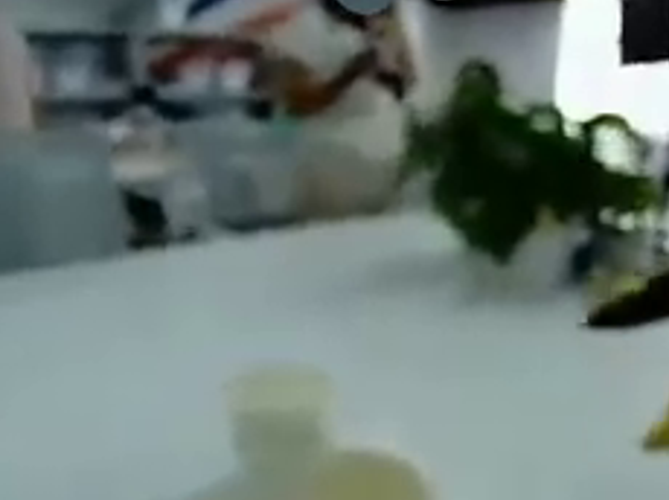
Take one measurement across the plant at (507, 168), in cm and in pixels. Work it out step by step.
True size: about 32.6 cm
Endpoints: (415, 131), (625, 217)
Size in pixels = sqrt((625 - 415)^2 + (217 - 131)^2) = 227 px
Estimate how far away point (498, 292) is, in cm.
91.3
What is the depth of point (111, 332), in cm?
68.0
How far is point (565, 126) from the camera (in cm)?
83.0
